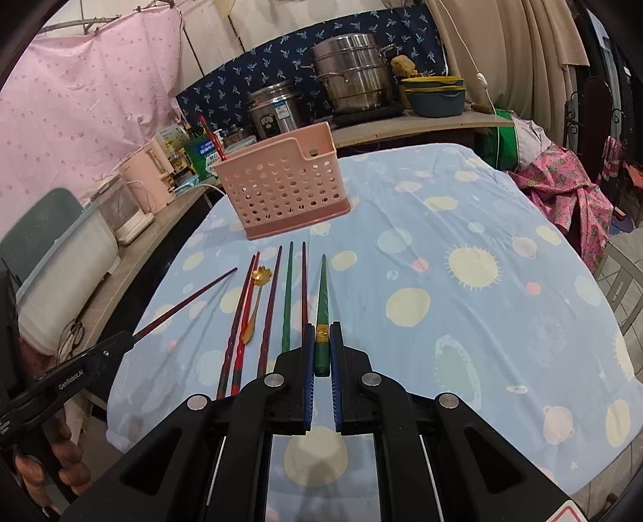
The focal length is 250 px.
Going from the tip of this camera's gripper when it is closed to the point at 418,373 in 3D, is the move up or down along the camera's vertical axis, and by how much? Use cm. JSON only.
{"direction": "down", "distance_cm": 5.0}

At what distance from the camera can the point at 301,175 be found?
34.8 centimetres

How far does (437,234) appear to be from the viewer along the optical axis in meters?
0.295

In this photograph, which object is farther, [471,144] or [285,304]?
[471,144]

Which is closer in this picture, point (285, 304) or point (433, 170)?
point (285, 304)

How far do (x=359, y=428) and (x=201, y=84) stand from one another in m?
1.549

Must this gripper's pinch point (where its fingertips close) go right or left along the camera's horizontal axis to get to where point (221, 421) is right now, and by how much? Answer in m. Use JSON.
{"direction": "left", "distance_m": 0.033}

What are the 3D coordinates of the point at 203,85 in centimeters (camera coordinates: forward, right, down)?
(96.6, -65.2, -100.8)

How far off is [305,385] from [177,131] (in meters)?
1.519

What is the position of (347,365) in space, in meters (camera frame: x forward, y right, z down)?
(0.089, 0.009, 0.036)

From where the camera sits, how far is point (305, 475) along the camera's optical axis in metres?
0.144

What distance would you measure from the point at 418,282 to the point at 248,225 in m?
0.287

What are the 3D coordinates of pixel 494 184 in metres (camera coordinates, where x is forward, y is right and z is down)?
(0.342, 0.301, -0.150)

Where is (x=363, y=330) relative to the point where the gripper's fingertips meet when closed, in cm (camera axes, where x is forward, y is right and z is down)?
(10.4, 3.8, 2.2)

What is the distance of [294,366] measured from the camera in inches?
3.54

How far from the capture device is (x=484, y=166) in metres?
0.397

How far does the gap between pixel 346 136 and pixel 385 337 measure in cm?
69.2

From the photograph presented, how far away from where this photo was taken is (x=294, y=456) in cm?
15.9

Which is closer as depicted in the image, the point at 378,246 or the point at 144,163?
the point at 378,246

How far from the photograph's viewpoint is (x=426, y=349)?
0.198 m

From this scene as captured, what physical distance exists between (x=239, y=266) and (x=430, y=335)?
290mm

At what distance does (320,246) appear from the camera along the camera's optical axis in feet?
1.136

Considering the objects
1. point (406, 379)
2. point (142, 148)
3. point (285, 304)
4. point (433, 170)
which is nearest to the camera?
point (406, 379)

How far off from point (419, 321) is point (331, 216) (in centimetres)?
23.3

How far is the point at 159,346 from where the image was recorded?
11.57 inches

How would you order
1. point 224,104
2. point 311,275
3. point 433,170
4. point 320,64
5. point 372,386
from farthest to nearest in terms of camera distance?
point 224,104
point 320,64
point 433,170
point 311,275
point 372,386

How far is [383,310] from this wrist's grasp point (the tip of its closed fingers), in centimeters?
12.9
